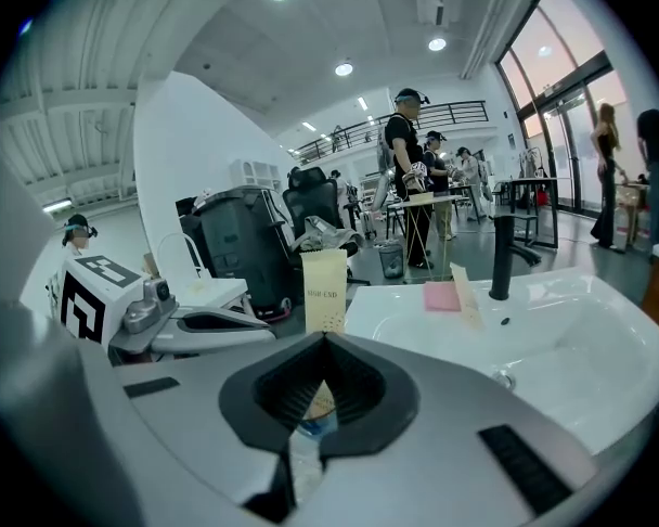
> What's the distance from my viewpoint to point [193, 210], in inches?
Roughly 39.0 inches
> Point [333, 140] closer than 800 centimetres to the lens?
Yes
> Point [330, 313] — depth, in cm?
Roughly 15.1 centimetres
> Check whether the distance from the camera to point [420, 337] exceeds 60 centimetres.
No
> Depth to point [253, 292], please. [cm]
Roughly 115.2 centimetres
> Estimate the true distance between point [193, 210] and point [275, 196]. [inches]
Roughly 26.9 inches
